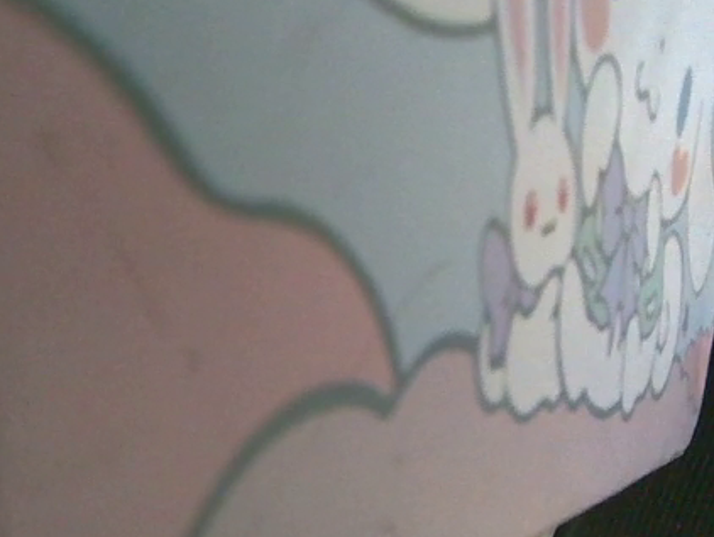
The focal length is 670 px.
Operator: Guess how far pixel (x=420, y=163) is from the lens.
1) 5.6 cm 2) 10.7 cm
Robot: 1
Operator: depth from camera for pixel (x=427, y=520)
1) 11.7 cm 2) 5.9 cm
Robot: 2
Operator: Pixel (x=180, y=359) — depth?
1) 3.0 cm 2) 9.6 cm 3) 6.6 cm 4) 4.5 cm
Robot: 4
